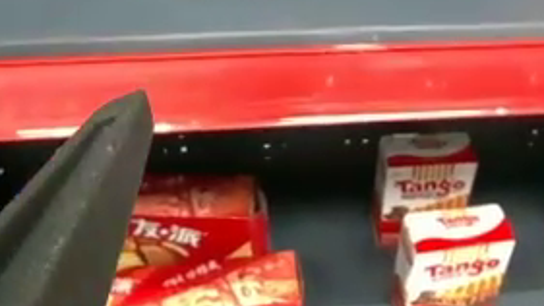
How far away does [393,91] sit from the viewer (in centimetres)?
35.1

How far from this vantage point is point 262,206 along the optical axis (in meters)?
0.650

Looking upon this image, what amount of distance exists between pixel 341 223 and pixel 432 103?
1.438 feet

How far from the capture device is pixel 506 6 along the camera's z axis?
0.354 m

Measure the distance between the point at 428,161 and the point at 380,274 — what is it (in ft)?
0.484

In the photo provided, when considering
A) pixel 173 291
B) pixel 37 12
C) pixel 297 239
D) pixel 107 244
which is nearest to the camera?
pixel 107 244

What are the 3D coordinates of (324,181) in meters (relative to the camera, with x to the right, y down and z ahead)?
(0.071, 0.037, 0.823)

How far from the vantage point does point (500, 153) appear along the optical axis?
0.827 meters

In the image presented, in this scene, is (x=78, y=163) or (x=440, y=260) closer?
(x=78, y=163)

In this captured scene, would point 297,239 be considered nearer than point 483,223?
No

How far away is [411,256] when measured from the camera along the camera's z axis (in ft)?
1.988

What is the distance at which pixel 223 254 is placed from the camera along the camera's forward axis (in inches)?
25.47

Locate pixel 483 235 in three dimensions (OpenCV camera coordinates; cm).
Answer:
(20.6, 8.1, 60.1)

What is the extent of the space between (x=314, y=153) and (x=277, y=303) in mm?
280

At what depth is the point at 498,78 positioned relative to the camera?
348 millimetres

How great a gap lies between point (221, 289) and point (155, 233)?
0.097m

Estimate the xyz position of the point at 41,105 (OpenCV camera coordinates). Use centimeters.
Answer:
(-11.5, -2.4, 34.0)

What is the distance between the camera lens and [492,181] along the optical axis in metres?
0.810

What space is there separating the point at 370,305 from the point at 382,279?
3.5 centimetres

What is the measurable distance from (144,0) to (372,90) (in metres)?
0.136

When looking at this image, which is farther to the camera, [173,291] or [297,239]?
[297,239]

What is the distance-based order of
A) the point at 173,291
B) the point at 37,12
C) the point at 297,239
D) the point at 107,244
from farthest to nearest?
the point at 297,239, the point at 173,291, the point at 37,12, the point at 107,244

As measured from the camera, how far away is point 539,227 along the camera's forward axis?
759 mm
